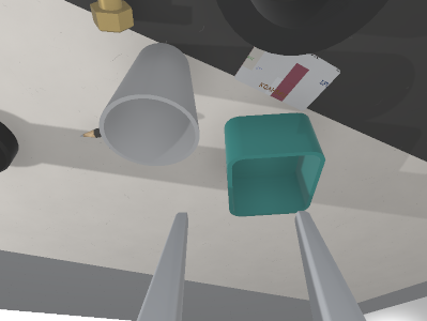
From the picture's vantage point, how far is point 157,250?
1.759 feet

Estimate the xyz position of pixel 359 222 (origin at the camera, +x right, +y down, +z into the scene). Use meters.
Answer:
(0.252, 0.106, 0.478)

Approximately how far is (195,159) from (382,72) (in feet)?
0.719

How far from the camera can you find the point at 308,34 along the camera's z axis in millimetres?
178

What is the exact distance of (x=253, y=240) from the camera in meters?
0.518

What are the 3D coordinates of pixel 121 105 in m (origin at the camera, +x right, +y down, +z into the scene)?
(-0.070, -0.042, 0.212)

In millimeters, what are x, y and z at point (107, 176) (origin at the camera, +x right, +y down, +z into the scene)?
(-137, 21, 365)

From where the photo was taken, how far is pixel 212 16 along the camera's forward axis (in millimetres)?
214

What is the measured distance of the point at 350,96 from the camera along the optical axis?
0.902ft

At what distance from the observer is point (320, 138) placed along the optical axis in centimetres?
32.1

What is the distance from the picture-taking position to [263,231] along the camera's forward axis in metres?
0.494

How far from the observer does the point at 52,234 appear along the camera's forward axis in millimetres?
479

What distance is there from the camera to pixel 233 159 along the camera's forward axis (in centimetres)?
25.9
